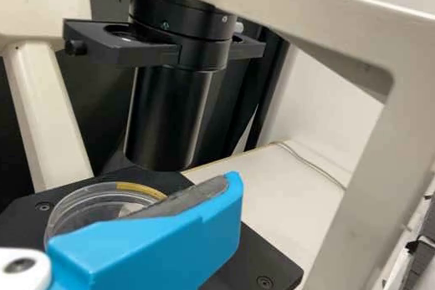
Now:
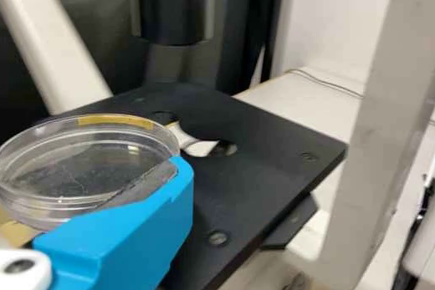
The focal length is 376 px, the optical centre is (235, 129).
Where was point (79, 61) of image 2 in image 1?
[71, 137]
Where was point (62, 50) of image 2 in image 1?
[57, 126]
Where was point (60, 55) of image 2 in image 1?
[54, 131]
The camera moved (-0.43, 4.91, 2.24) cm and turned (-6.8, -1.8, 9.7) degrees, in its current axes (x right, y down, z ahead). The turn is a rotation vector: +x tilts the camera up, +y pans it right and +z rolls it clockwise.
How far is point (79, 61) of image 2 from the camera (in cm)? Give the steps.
Same point in image 1: (71, 137)
Lens distortion: small
Corrected for the turn = (71, 137) rotated by (6.8, 1.8, -9.7) degrees = (85, 119)
Parallax in y = 119 - 61 = 58 px
Pixels from centre = 119 - 129 = -10 px
Depth = (focal length × move down - pixels from centre × move ahead) / parallax = (376 × 4.91 - (-10) × 2.24) / 58 = (1846.16 - (-22.4)) / 58 = 1868.56 / 58 = 32.2 cm
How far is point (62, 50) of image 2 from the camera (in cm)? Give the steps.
Same point in image 1: (57, 126)
Lens distortion: small
Corrected for the turn = (57, 126) rotated by (6.8, 1.8, -9.7) degrees = (69, 111)
Parallax in y = 111 - 50 = 61 px
Pixels from centre = 111 - 129 = -18 px
Depth = (focal length × move down - pixels from centre × move ahead) / parallax = (376 × 4.91 - (-18) × 2.24) / 61 = (1846.16 - (-40.32)) / 61 = 1886.48 / 61 = 30.9 cm
